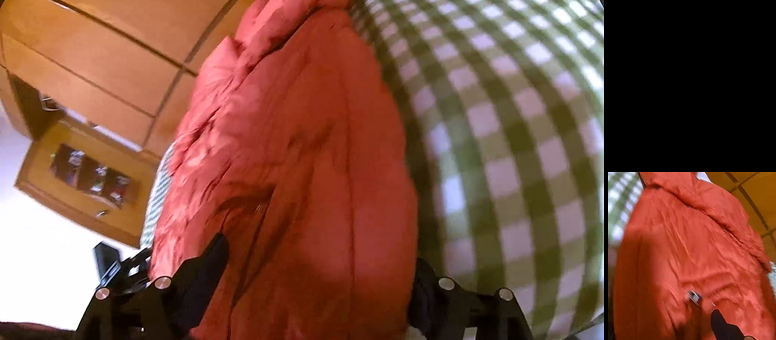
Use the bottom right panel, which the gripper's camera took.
depth reading for the spot at (x=728, y=238) ... 298 mm
estimated depth of the spot at (x=702, y=316) ... 140 mm
depth at the spot at (x=636, y=247) ... 134 mm
the spot at (x=753, y=218) depth estimate ... 767 mm
camera-to-spot at (x=643, y=239) distance ... 143 mm
